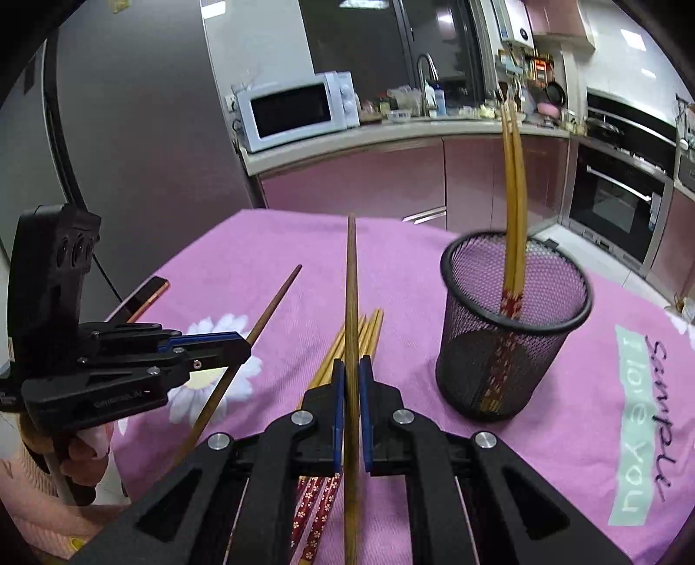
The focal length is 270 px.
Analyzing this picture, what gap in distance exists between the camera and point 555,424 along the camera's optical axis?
0.12m

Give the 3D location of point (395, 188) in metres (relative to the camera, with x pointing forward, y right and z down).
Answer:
(0.878, 0.168, -0.402)

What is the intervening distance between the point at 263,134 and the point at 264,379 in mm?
872

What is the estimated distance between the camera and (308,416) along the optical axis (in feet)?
0.25

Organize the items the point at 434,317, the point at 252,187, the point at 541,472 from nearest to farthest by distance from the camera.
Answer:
the point at 541,472, the point at 434,317, the point at 252,187

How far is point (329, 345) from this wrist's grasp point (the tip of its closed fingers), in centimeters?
8.7

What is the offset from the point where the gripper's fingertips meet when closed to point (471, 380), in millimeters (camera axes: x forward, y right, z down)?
(3, 66, 6)

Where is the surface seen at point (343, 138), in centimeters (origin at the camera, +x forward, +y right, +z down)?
(70.2, -1.4, -49.3)

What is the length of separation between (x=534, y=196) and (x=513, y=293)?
1679 mm

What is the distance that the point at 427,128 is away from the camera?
2.545 feet

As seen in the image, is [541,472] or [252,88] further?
[252,88]

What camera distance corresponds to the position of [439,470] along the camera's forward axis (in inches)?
2.14

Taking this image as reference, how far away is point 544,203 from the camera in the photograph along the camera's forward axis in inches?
53.48

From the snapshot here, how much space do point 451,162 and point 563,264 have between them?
3.256ft

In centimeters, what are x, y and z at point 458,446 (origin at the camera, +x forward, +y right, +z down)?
(6.8, 3.3, 4.4)

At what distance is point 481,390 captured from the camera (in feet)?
0.43

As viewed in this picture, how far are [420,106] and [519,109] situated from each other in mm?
980

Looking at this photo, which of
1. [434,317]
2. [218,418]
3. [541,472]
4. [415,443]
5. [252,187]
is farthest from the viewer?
[252,187]

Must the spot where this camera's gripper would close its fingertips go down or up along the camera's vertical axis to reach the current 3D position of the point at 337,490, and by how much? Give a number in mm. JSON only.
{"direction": "down", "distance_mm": 73}

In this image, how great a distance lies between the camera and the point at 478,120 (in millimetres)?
1157

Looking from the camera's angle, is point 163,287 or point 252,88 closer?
point 163,287

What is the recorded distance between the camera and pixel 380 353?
20.0 centimetres

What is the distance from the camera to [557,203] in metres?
1.45

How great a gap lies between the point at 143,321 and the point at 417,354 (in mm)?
348

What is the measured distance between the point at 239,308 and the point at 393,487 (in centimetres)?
22.8

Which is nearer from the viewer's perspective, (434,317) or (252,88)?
(434,317)

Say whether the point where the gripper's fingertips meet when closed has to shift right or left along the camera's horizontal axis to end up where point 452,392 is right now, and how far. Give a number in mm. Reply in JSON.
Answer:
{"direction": "right", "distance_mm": 64}
